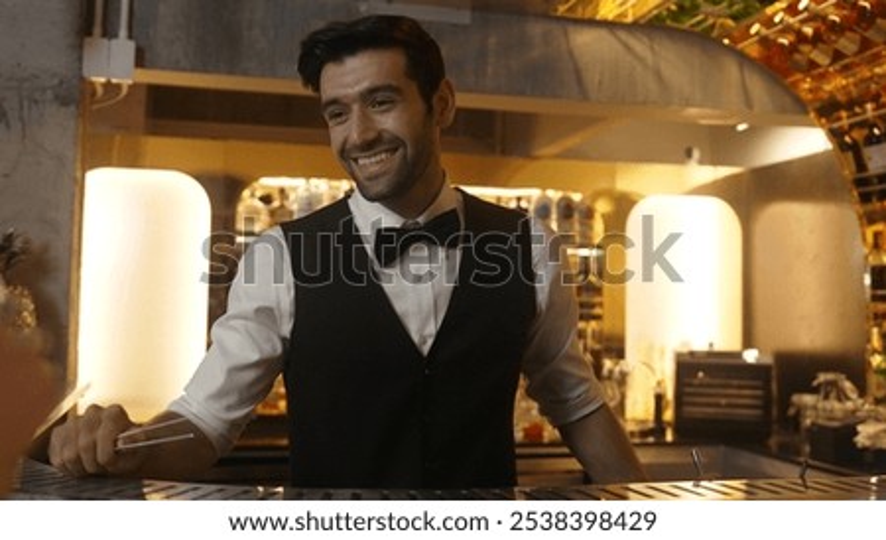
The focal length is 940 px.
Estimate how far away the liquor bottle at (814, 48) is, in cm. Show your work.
Edge pixels: (800, 28), (831, 61)
Actual size ≈ 9.4 cm
Size in pixels = sqrt((831 - 800)^2 + (61 - 28)^2) = 45 px
Distance from the camera = focal length * actual size / size in pixels = 940 * 9.4 / 45 = 196.4 cm
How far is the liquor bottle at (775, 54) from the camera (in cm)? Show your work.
Edge pixels: (759, 42), (792, 69)
Actual size ≈ 7.6 cm
Size in pixels = sqrt((792 - 759)^2 + (69 - 42)^2) = 43 px
Distance from the camera = focal length * actual size / size in pixels = 940 * 7.6 / 43 = 166.1 cm
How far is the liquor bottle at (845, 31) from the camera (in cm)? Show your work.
Edge pixels: (845, 12), (845, 56)
Actual size ≈ 9.1 cm
Size in pixels = 56 - 12 = 44 px
Distance from the camera = focal length * actual size / size in pixels = 940 * 9.1 / 44 = 194.4 cm
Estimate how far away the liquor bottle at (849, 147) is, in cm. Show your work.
Edge pixels: (849, 124), (849, 175)
Actual size ≈ 10.6 cm
Size in pixels = 175 - 124 = 51 px
Distance from the camera = focal length * actual size / size in pixels = 940 * 10.6 / 51 = 195.4 cm
